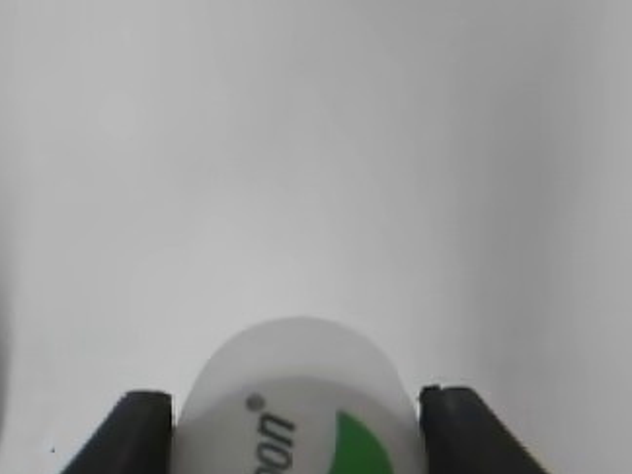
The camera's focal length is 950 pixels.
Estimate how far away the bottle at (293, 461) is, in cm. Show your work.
Real size ≈ 2.9 cm
Edges: (170, 461), (424, 461)
Size in pixels = 424 - 170 = 254 px
Depth = focal length × real size / size in pixels = 950 × 2.9 / 254 = 10.8 cm
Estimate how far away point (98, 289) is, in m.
0.338
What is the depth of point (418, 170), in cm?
33.2
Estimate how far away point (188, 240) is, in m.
0.336
